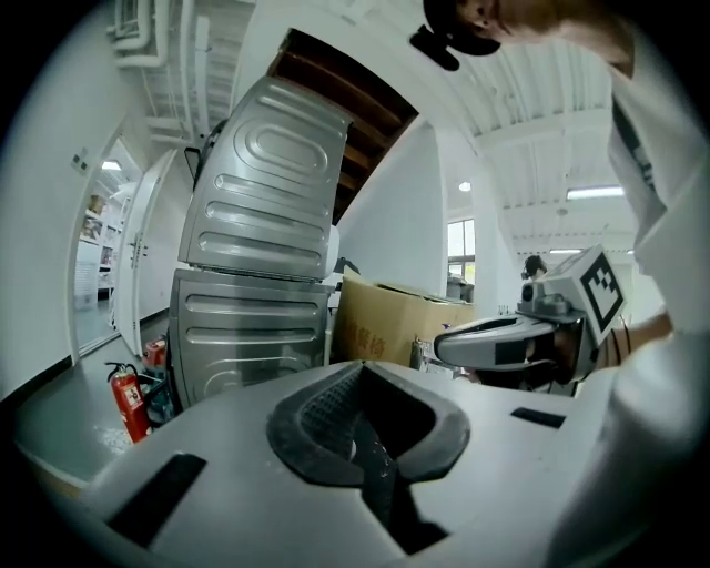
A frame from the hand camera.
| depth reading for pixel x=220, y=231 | 38.1 centimetres |
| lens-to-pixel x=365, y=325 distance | 70.2 centimetres |
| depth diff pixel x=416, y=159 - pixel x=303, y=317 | 69.4 centimetres |
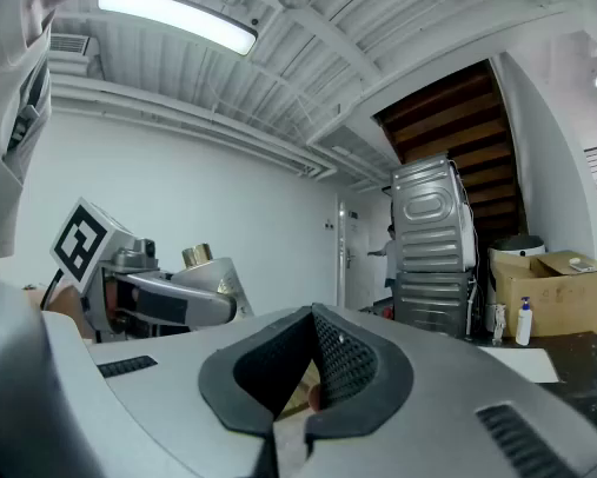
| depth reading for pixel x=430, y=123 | 128.3 centimetres |
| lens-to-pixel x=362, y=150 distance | 234.9 centimetres |
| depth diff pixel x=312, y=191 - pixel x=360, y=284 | -61.7 centimetres |
